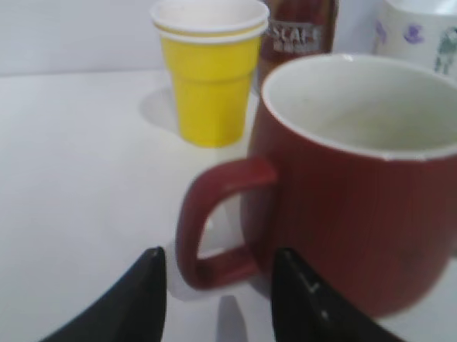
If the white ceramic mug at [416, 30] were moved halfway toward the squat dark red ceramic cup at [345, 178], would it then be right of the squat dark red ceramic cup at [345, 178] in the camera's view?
yes

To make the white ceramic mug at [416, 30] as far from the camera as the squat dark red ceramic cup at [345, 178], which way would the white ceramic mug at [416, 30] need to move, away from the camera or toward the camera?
toward the camera

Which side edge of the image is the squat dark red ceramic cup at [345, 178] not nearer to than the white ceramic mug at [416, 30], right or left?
right

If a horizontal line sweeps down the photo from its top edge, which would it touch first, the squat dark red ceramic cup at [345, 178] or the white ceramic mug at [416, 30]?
the white ceramic mug

